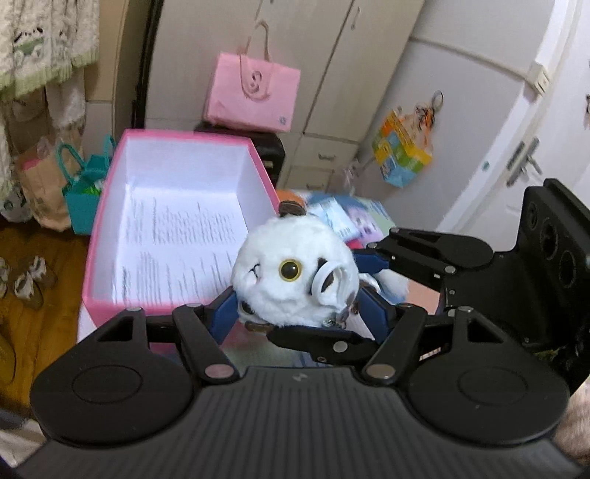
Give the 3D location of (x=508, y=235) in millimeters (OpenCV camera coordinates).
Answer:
(1024, 40, 1051)

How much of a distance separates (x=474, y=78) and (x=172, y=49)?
3.595 feet

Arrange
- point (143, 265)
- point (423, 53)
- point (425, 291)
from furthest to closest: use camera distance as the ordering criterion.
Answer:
point (423, 53), point (425, 291), point (143, 265)

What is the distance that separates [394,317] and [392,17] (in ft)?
4.254

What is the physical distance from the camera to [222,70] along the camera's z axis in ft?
2.701

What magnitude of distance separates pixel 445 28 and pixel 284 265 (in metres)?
1.280

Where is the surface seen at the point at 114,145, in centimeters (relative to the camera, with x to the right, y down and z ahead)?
(-69.2, -30.9, 83.4)

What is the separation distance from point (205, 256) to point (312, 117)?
3.263ft

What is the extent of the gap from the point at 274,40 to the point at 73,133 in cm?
88.2

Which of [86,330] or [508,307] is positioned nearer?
[508,307]

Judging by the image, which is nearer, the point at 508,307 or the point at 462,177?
the point at 508,307

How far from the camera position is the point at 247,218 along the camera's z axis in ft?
1.384

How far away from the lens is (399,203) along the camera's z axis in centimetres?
112.1

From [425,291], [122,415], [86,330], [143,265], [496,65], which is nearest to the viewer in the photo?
[122,415]

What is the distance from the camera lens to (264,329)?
0.139m

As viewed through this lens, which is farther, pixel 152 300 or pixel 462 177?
pixel 462 177

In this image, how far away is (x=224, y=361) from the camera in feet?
0.208

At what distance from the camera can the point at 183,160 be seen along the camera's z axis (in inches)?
15.76

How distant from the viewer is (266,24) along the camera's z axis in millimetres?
804

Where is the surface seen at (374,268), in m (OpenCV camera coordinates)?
(0.055, 0.029, 0.189)

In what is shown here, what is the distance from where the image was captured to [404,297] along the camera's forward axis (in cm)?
42.4

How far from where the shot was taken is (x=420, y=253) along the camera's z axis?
18.6 cm

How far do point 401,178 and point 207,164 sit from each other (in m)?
0.829
